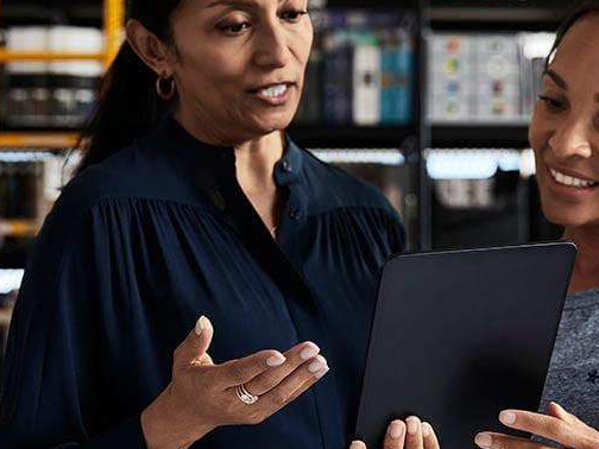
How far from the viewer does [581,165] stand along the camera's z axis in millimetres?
1243

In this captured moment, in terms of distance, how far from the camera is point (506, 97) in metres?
3.29

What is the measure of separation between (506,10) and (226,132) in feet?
7.44

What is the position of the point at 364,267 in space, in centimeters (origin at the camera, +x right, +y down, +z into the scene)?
(7, 5, 128)

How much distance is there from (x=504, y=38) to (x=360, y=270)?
2.18 meters

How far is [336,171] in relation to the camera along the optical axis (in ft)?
4.51

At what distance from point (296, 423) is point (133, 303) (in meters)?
0.20

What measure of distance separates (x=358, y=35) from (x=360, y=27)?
166 millimetres

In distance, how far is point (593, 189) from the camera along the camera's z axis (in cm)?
126

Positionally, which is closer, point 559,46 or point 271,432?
point 271,432

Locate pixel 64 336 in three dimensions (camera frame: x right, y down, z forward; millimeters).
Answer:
(-223, 107, 1075)

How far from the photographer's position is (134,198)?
45.2 inches

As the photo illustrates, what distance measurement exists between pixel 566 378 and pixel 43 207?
2.41 meters

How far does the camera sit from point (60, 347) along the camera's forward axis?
1.07 m

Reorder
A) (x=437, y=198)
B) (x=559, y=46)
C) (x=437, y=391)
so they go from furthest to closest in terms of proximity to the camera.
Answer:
(x=437, y=198) > (x=559, y=46) > (x=437, y=391)

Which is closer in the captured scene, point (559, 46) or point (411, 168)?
point (559, 46)

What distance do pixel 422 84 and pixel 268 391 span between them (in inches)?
96.8

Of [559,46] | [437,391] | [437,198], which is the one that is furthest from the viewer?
[437,198]

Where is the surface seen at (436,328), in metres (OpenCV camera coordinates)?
(0.13, 0.10, 1.01)

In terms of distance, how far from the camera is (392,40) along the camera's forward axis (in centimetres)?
331

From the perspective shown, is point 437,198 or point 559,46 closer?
point 559,46

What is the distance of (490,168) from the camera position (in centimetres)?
358

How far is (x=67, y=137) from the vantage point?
3299 mm
